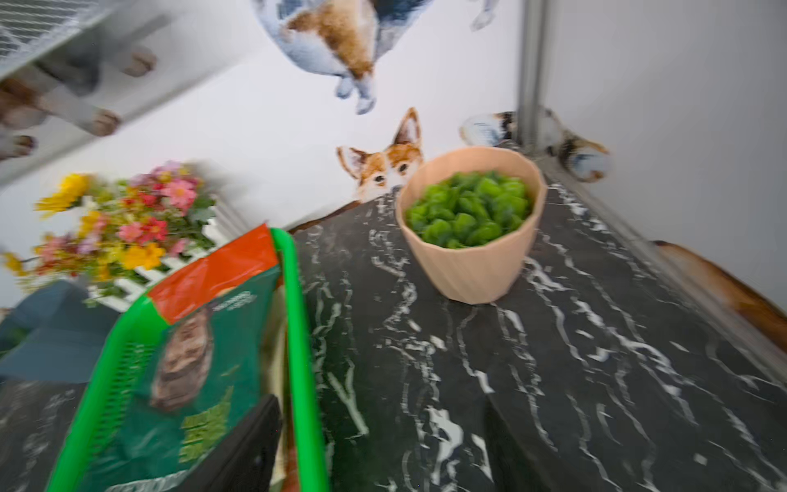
Which is nearer to the fingertips of the gripper, the green-white cassava chips bag @ (198, 386) or the peach pot @ (474, 274)? peach pot
